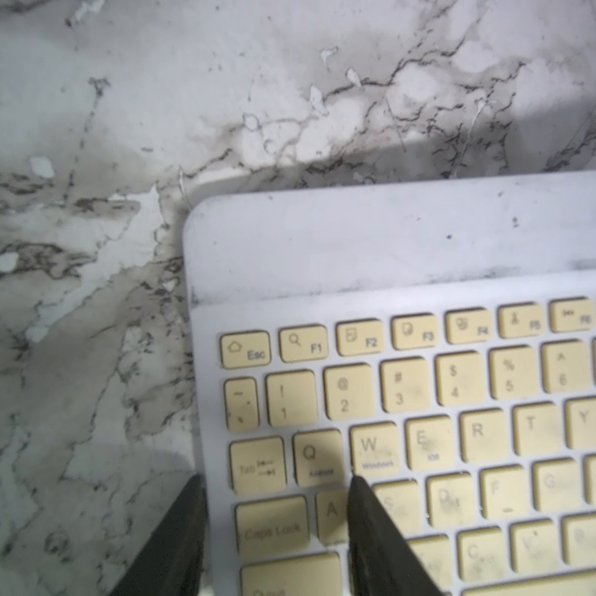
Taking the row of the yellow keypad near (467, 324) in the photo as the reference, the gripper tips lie below it.
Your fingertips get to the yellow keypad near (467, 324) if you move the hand 5.9 cm right, 3.7 cm up and 2.6 cm forward.
